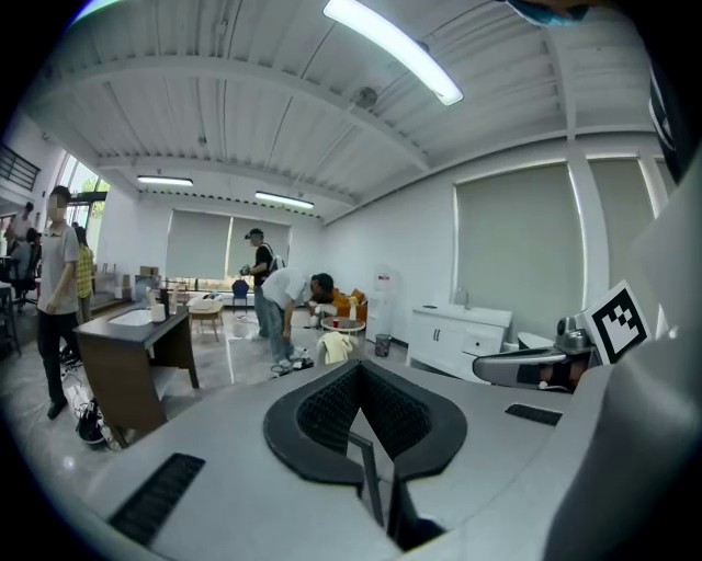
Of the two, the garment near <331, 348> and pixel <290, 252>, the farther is pixel <290, 252>.
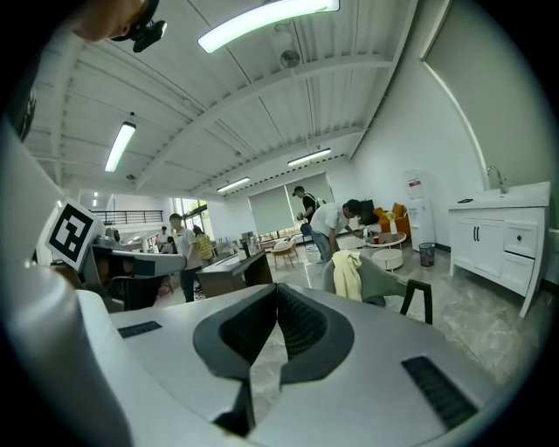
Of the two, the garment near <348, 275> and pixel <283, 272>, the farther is pixel <283, 272>.
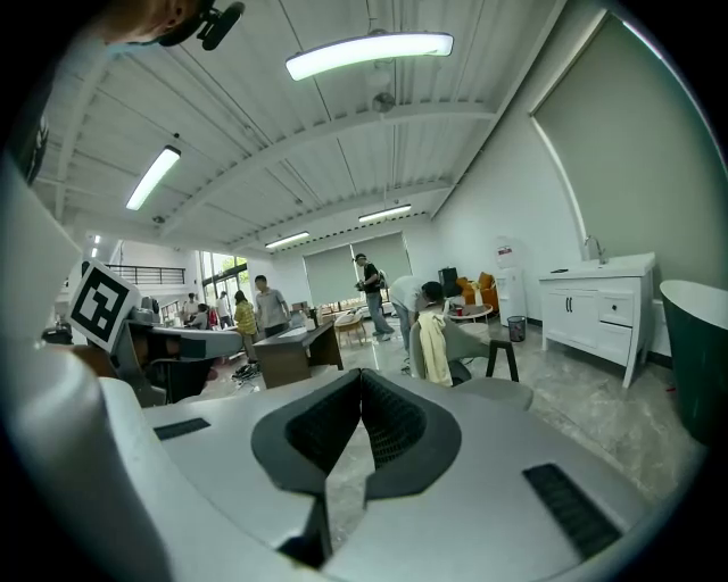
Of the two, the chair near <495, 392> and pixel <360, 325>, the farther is pixel <360, 325>.
